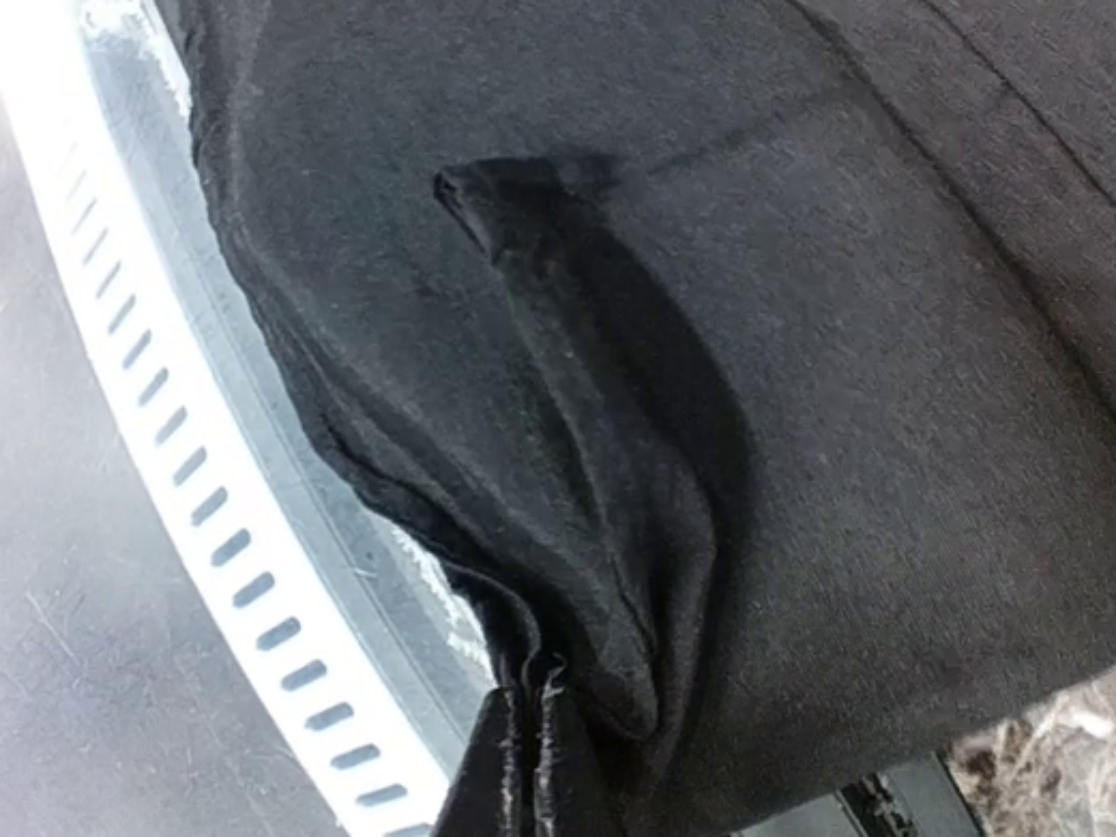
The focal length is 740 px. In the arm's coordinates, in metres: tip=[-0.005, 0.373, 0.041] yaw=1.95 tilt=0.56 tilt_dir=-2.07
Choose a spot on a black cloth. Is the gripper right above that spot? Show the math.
Black cloth: pixel (724, 211)
Where the gripper would land: (561, 676)
Error right in the picture ≈ 0.023 m
Error up in the picture ≈ 0.071 m
Picture right, in the arm's axes = (cos(yaw), sin(yaw)) = (cos(1.95), sin(1.95)) = (-0.370, 0.929)
Picture up, in the arm's axes = (-sin(yaw), cos(yaw)) = (-0.929, -0.370)
Move = error right * picture right + error up * picture up = 0.023 * (-0.370, 0.929) + 0.071 * (-0.929, -0.370) = (-0.074, -0.005) m
Target = tip + move = (-0.005, 0.373) + (-0.074, -0.005) = (-0.079, 0.368) m
Distance to move = sqrt((-0.074)^2 + (-0.005)^2) = 0.074 m
Lined up (within 0.02 m)? 0.074 >= 0.02, so no
